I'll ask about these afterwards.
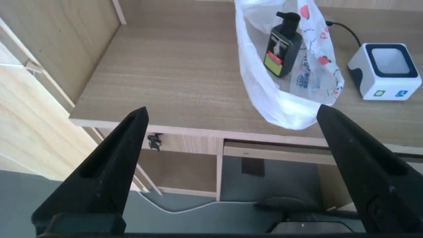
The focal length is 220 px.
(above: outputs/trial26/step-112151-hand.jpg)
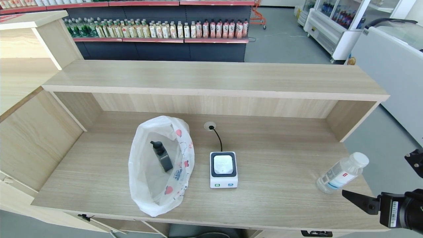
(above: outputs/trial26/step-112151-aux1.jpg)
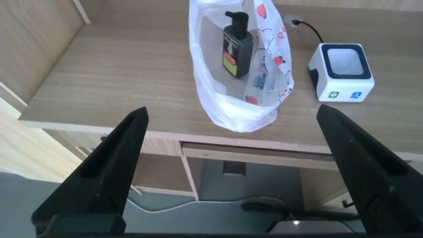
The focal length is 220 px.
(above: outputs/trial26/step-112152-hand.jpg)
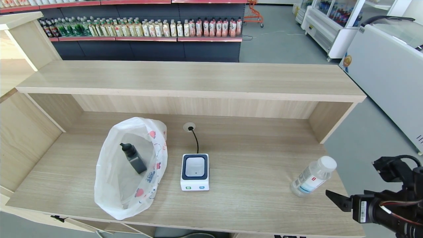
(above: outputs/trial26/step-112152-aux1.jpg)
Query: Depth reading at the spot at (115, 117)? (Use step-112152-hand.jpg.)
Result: 42.7 cm
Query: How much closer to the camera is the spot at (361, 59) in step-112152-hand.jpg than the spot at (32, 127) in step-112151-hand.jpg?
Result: 12.4 cm
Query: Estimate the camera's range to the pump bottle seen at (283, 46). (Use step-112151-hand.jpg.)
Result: 43.3 cm
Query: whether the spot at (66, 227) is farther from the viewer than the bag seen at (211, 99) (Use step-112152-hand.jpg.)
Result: No
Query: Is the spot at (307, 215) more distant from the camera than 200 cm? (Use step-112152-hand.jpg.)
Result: No
